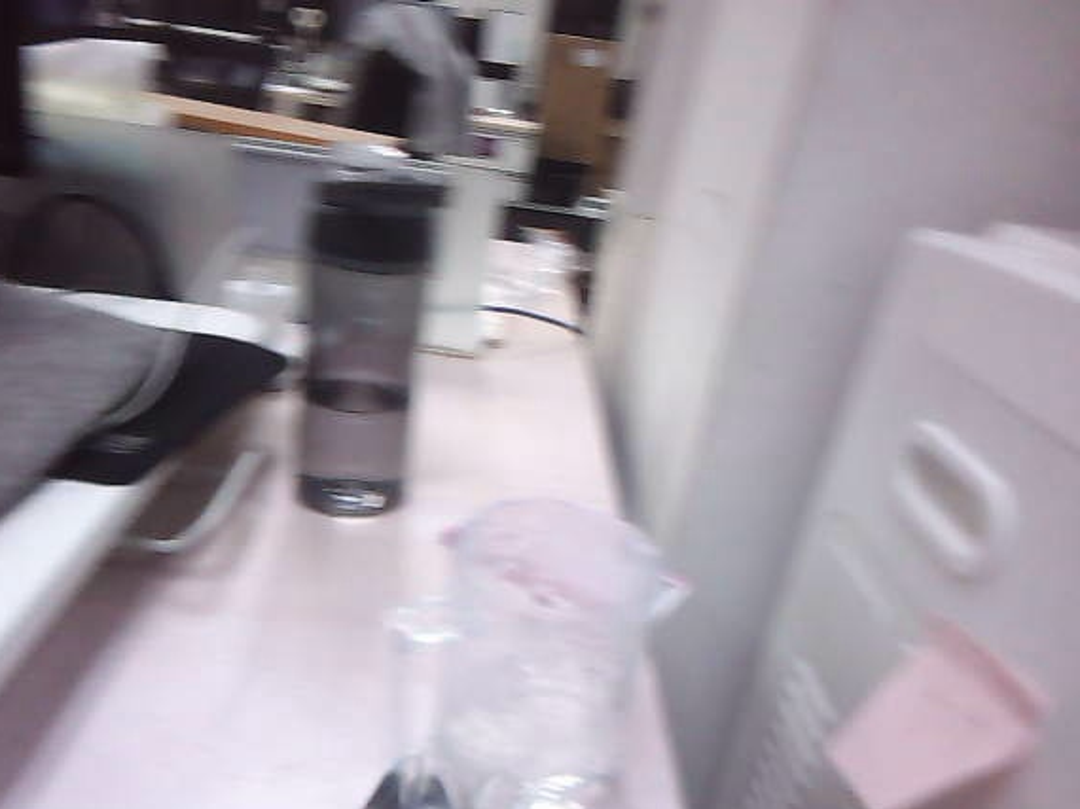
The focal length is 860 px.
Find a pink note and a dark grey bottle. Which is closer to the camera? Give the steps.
Pink note: at (952, 719), depth ~ 31.3 cm
Dark grey bottle: at (370, 228), depth ~ 43.6 cm
Comparison: 31.3 < 43.6
Closer: pink note
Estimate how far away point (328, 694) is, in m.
0.368
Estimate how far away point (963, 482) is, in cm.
34.7
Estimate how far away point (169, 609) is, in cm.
40.8
